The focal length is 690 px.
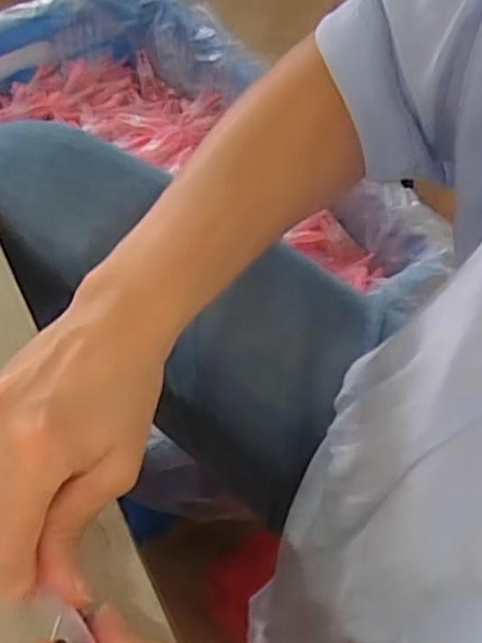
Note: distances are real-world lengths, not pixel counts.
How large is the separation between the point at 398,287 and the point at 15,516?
61.8 cm

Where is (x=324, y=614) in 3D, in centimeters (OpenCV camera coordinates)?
(4.1, 15.0, 35.8)

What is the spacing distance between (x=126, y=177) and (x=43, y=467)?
0.22m

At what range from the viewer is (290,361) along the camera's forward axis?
422mm

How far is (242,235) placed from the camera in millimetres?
305

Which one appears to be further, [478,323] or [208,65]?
[208,65]

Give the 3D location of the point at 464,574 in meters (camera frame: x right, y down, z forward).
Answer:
(0.079, 0.092, 0.260)

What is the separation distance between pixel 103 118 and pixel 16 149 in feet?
1.97

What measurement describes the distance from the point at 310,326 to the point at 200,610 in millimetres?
633

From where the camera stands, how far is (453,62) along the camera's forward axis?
0.951 ft

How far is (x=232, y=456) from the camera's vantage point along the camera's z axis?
444mm

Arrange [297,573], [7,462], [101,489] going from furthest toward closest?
[297,573] → [101,489] → [7,462]

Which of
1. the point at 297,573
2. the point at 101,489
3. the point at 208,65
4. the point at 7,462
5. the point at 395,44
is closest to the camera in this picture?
the point at 7,462

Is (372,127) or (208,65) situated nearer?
(372,127)

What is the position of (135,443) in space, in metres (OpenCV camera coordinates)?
(-0.040, 0.046, 0.256)

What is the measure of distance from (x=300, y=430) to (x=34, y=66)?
2.698ft

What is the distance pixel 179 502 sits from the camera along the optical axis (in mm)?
707

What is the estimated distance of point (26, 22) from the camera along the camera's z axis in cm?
97.3

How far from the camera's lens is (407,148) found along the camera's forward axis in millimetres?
337

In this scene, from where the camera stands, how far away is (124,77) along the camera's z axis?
1.05m

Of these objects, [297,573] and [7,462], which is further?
[297,573]

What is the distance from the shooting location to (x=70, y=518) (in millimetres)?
252

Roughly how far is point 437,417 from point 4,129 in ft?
0.96
